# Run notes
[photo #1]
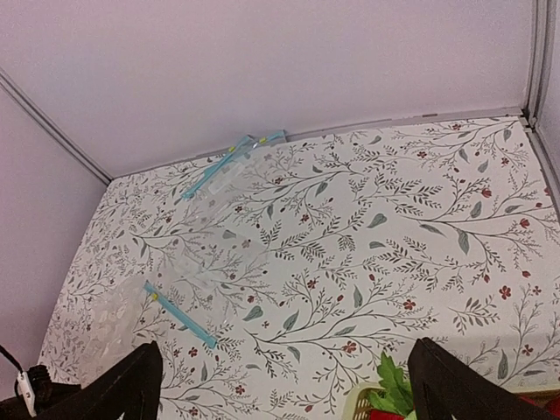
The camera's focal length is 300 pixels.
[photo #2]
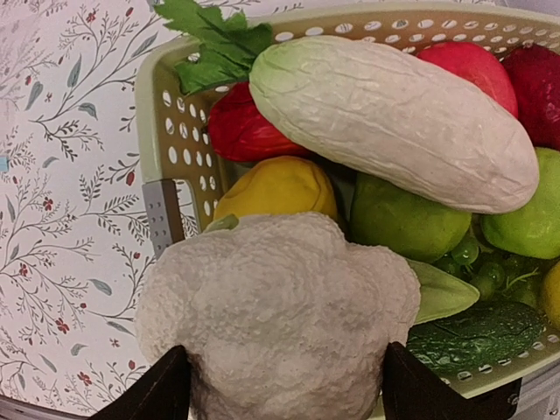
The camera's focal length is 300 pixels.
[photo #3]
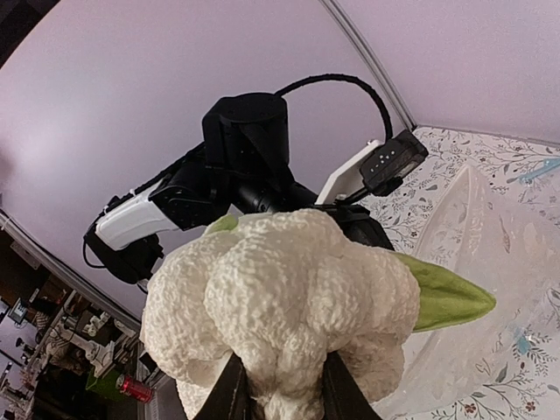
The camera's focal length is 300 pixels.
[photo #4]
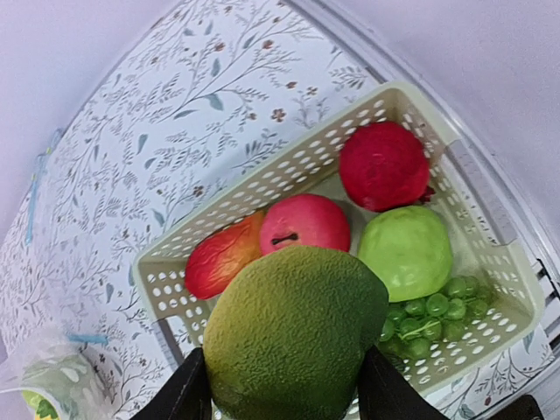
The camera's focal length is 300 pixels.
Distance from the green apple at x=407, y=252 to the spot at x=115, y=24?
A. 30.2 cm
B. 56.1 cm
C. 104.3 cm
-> B
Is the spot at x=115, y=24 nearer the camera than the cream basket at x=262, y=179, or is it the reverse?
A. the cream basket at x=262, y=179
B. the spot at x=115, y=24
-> A
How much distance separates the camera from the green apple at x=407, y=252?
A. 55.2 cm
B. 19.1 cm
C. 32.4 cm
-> B
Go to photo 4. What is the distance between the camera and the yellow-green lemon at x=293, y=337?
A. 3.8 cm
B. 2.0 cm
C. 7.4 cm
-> C
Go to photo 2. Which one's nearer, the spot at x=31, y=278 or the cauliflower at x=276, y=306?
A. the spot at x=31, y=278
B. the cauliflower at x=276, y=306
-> B
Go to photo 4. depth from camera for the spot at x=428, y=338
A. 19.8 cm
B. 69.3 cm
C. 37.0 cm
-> A
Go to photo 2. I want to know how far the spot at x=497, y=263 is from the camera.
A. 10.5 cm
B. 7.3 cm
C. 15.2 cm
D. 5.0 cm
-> C
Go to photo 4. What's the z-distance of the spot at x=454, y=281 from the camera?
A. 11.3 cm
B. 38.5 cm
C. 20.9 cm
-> C
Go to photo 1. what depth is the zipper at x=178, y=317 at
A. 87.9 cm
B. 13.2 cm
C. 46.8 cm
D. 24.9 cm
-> C
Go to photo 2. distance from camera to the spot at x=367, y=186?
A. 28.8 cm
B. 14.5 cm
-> B
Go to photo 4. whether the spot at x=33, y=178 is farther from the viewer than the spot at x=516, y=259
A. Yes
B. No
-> A
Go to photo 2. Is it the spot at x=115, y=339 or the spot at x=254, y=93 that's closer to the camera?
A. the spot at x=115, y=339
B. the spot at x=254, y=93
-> B
